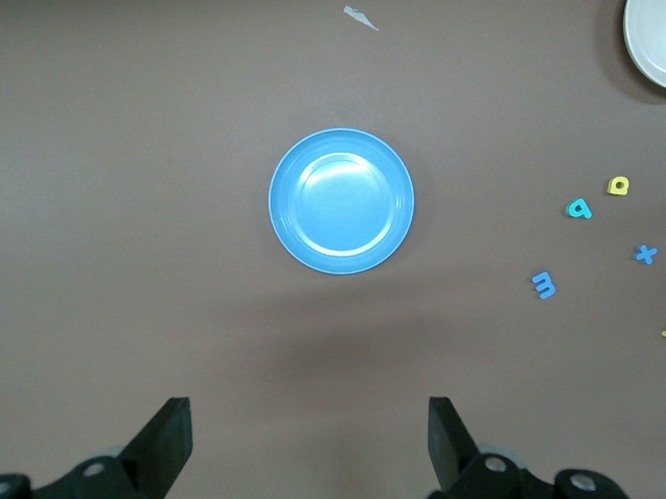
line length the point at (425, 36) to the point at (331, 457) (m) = 0.628
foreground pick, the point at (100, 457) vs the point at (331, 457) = point at (100, 457)
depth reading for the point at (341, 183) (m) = 0.562
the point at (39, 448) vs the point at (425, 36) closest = point at (425, 36)
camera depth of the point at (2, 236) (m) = 0.585
